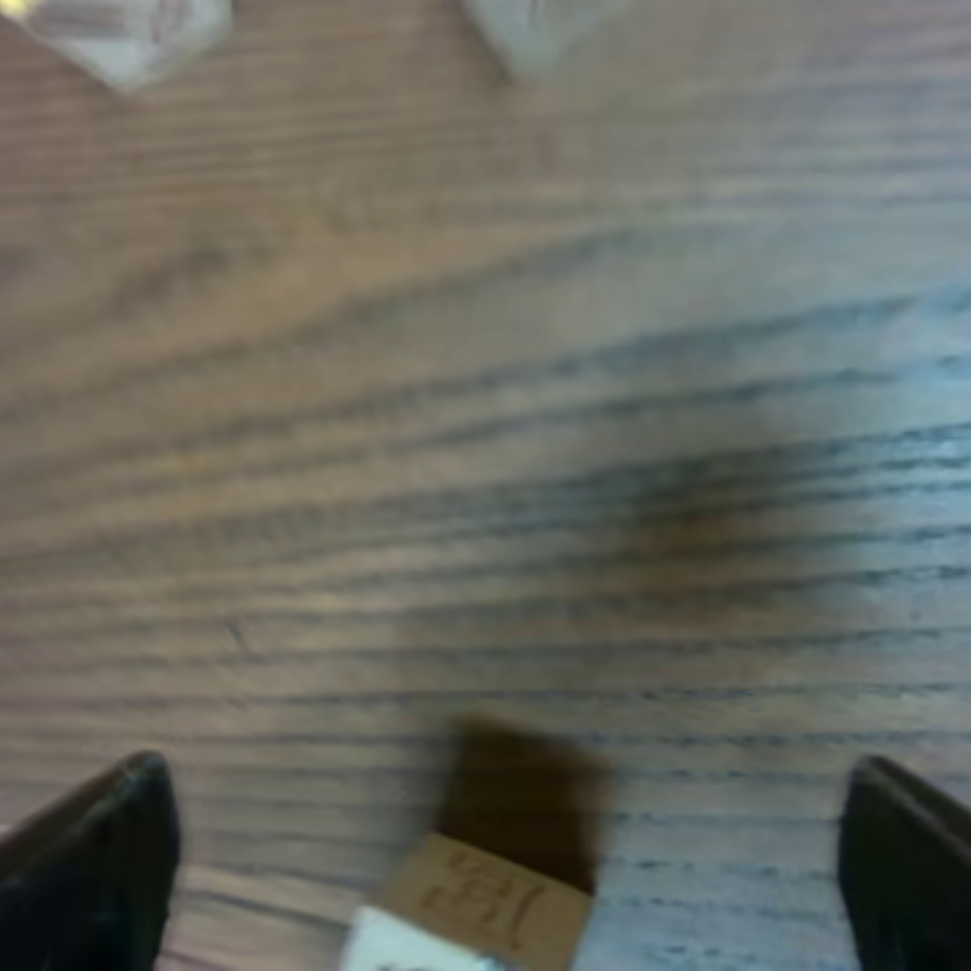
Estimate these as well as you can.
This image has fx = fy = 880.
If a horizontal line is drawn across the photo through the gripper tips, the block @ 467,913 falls below it.
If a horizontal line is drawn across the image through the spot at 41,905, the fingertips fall above it.
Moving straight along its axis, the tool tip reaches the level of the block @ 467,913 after 1.8 centimeters.
